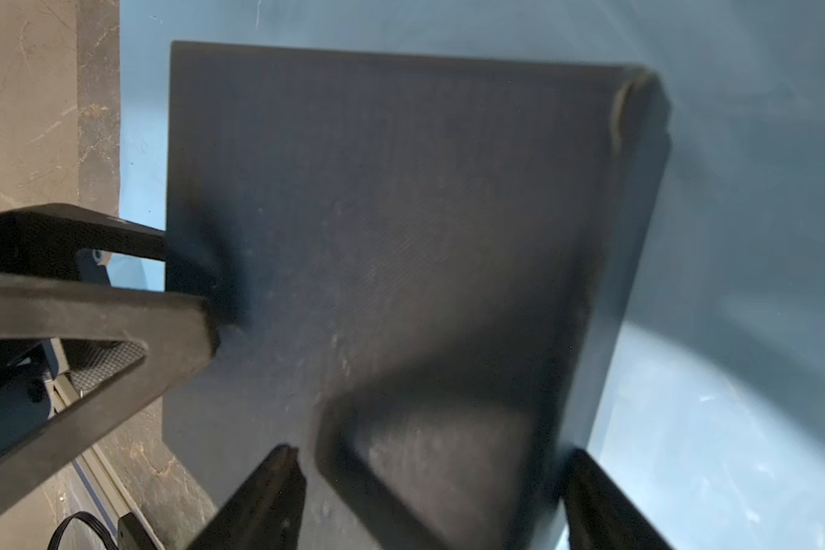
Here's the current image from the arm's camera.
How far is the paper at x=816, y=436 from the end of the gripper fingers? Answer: 95 millimeters
